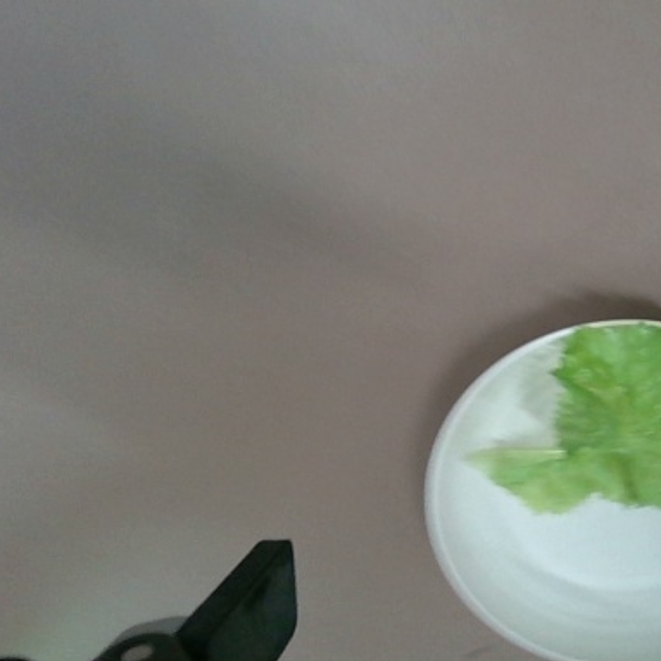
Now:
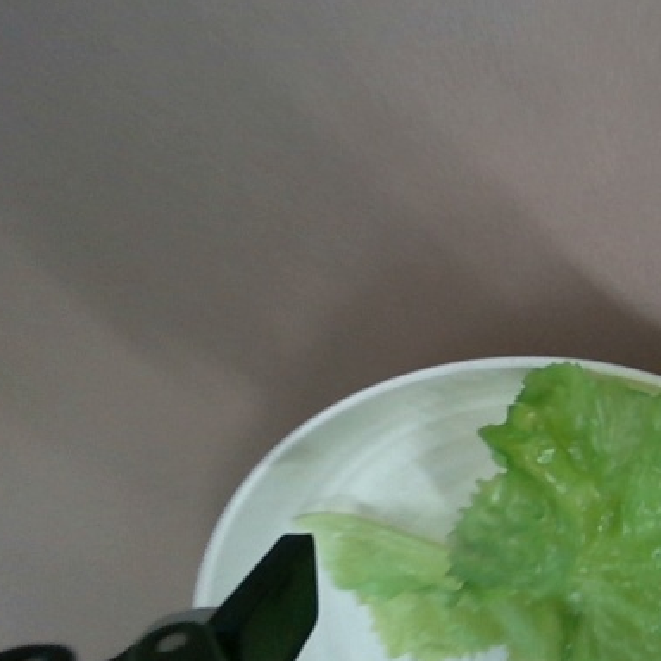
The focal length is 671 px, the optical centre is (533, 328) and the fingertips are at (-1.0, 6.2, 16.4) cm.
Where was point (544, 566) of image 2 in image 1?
[603, 437]
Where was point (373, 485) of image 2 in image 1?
[500, 427]
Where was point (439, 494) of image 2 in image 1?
[535, 420]
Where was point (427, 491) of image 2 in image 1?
[528, 420]
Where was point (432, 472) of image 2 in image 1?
[528, 409]
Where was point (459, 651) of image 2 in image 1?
[572, 499]
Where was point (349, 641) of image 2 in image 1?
[509, 520]
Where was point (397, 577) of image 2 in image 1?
[527, 472]
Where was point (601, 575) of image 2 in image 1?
[634, 433]
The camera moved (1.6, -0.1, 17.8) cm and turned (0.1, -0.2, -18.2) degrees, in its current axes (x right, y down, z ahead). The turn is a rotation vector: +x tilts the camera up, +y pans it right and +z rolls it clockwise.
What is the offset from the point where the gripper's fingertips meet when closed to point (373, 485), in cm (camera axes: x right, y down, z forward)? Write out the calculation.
In image 1: (500, 427)
Lens distortion: small
Without the rotation = (500, 427) rotated by (-0.1, 0.2, 18.2) degrees = (473, 413)
Parallax in x = 473 − 373 = 100 px
Pixels from centre = 473 − 533 = -60 px
Depth = (focal length × move right − pixels from centre × move ahead) ÷ parallax = (671 × 1.6 − (-60) × 17.8) ÷ 100 = (1073.6 − (-1068)) ÷ 100 = 2141.6 ÷ 100 = 21.4 cm
Right of the camera = (x − centre x) × depth ÷ focal length = (373 − 533) × 21.4 ÷ 671 = -5.1 cm
Down from the camera = (y − centre y) × depth ÷ focal length = (485 − 328) × 21.4 ÷ 671 = 5.0 cm
From the fingertips = (right, down, depth) − fingertips = (-5.1, 5.0, 21.4) − (-1.0, 6.2, 16.4) = (-4.1, -1.2, 5.0) cm
If I closed now, would that point be between the fingertips? no
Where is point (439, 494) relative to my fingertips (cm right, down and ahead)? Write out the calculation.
In image 1: (535, 420)
Lens distortion: small
Without the rotation = (535, 420) rotated by (-0.1, 0.2, 18.2) degrees = (508, 418)
Parallax in y = 418 − 494 = -76 px
Pixels from centre = 418 − 328 = 90 px
Depth = (focal length × move down − pixels from centre × move ahead) ÷ parallax = (671 × (-0.1) − 90 × 17.8) ÷ (-76) = (-67.1 − 1602) ÷ (-76) = -1669.1 ÷ (-76) = 22.0 cm
Right of the camera = (x − centre x) × depth ÷ focal length = (439 − 533) × 22.0 ÷ 671 = -3.1 cm
Down from the camera = (y − centre y) × depth ÷ focal length = (494 − 328) × 22.0 ÷ 671 = 5.4 cm
From the fingertips = (right, down, depth) − fingertips = (-3.1, 5.4, 22.0) − (-1.0, 6.2, 16.4) = (-2.1, -0.8, 5.6) cm
If I closed now, would that point be between the fingertips? no
